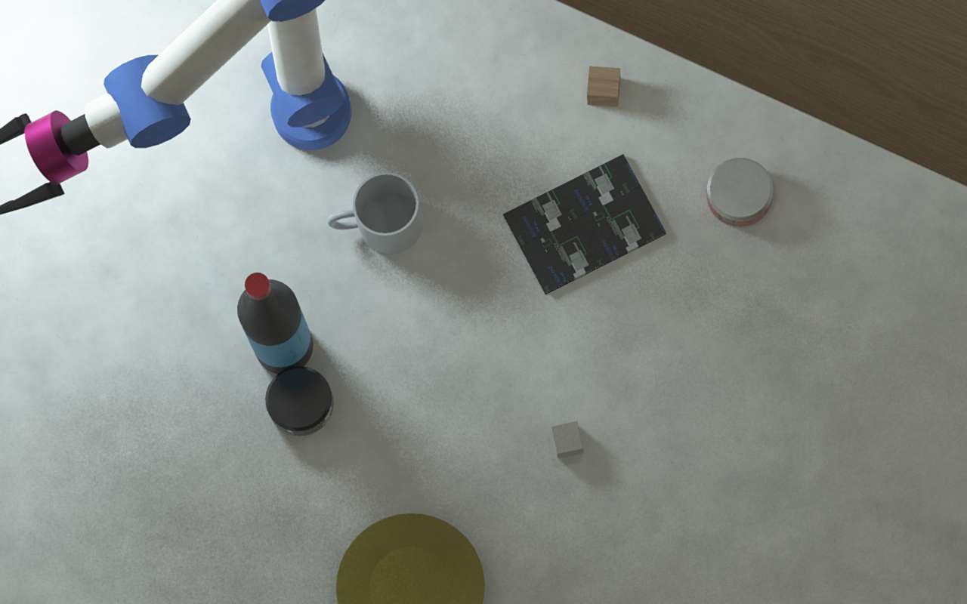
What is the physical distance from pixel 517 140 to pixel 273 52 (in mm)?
397

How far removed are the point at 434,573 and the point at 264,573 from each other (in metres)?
0.216

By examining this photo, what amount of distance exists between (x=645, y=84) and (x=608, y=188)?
15.3cm

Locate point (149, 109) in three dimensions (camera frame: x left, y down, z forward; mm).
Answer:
(398, -230, 4121)

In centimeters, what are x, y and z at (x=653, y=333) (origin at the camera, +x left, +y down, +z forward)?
(-21.7, 4.0, 441.4)

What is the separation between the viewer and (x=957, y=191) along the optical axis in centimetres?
444.1

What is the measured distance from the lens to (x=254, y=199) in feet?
14.724

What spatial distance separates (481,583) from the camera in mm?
4326

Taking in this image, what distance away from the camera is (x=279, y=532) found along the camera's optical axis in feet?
14.343

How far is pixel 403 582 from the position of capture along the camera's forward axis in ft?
14.248

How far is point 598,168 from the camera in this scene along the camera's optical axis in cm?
446.5

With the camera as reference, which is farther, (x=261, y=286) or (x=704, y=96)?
(x=704, y=96)

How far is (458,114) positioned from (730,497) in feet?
2.030

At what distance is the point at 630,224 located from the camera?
444.3 cm

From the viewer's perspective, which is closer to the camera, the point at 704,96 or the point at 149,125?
the point at 149,125

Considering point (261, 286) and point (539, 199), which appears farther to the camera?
point (539, 199)

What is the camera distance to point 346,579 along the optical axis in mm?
4338

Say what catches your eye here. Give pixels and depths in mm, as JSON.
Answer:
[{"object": "block", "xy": [603, 86], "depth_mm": 4461}]
